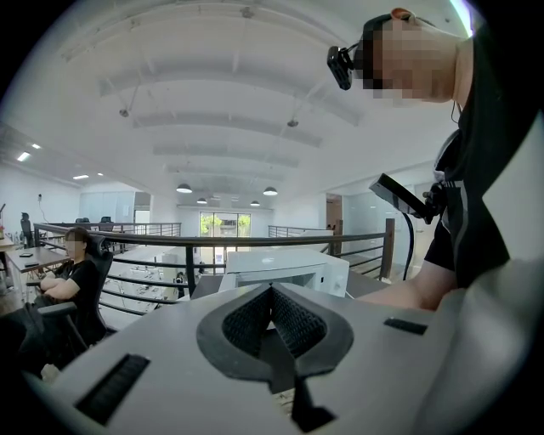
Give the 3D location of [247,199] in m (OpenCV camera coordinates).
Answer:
(-1.089, -0.914, 5.839)

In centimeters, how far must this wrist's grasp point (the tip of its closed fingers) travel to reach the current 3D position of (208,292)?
74.7

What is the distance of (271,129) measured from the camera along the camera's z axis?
2.99 metres

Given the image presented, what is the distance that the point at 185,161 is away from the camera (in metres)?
3.84

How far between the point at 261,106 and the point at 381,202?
4.37 m

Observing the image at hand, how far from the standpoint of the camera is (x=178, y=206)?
4.98 meters

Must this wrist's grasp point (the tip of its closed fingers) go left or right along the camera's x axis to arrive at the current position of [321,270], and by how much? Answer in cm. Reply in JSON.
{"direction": "right", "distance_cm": 18.2}

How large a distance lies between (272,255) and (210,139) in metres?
4.10

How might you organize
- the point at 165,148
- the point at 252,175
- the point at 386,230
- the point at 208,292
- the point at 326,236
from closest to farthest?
1. the point at 208,292
2. the point at 326,236
3. the point at 386,230
4. the point at 165,148
5. the point at 252,175

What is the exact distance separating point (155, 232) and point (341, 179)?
6.05 m

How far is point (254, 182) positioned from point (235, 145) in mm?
2088

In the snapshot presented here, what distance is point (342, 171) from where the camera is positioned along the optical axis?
2859mm

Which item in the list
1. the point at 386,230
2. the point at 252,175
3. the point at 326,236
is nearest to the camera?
the point at 326,236

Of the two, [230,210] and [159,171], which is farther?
[230,210]

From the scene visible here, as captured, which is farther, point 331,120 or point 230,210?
point 230,210

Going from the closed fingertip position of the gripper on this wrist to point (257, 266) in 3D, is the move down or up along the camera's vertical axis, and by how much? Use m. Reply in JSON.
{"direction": "down", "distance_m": 0.106}

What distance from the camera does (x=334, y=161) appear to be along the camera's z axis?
3.07m

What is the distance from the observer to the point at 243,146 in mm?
3687

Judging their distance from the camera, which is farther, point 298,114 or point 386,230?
point 298,114

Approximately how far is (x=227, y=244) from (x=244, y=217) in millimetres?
4732

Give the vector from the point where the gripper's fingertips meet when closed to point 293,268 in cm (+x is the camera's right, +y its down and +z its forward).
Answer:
(6.7, 11.5, 30.4)

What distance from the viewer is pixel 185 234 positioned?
493.0 cm

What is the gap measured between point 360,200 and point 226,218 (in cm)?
542.0

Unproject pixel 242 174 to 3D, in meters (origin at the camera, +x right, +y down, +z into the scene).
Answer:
(-1.152, -1.788, 4.947)

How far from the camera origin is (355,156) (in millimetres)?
2495

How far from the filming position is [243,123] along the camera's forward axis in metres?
2.79

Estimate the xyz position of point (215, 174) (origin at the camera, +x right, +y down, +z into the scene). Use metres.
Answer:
(-2.131, -1.698, 4.543)
